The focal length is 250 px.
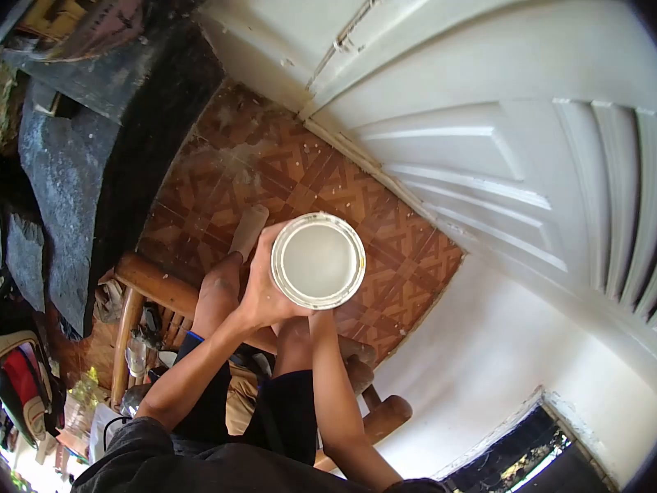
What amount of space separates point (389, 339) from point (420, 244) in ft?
1.780

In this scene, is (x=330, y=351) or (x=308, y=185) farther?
(x=308, y=185)

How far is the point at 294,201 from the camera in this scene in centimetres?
93.0

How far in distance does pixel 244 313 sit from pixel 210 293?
198 millimetres

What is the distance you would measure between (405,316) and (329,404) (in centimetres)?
96.7

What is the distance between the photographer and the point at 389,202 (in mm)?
1013

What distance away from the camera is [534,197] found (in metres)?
0.299

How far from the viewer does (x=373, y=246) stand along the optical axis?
1.057 metres

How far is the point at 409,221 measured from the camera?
1.068 m

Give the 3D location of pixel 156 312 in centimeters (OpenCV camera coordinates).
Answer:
(-54.5, 21.3, 65.0)

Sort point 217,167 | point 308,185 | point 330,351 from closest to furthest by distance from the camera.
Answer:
1. point 330,351
2. point 217,167
3. point 308,185

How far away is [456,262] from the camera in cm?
122.7

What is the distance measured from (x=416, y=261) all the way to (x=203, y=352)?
1037 millimetres

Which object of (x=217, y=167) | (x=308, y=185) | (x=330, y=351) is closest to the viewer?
(x=330, y=351)

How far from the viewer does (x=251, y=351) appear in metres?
0.792

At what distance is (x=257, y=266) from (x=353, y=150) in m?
0.636

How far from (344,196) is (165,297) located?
720 millimetres

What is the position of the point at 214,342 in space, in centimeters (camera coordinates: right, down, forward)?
(-16.3, 13.8, 31.7)

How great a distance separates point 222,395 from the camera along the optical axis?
1.448ft

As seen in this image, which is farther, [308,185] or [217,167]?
[308,185]

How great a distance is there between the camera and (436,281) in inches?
48.08

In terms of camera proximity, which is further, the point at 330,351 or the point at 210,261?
the point at 210,261

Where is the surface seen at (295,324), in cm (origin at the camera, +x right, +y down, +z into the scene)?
(-8.1, 19.1, 59.6)
